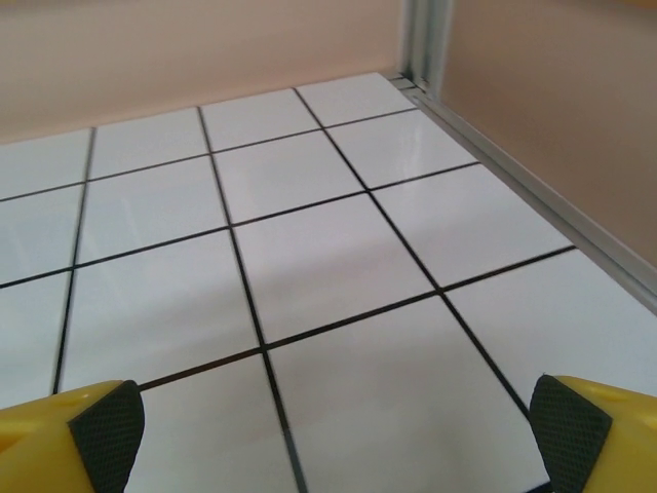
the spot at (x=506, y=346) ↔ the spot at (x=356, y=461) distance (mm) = 92
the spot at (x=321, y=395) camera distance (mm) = 186
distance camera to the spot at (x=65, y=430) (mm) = 69
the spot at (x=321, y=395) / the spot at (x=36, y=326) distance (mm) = 164
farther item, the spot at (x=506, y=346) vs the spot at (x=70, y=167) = spot at (x=70, y=167)
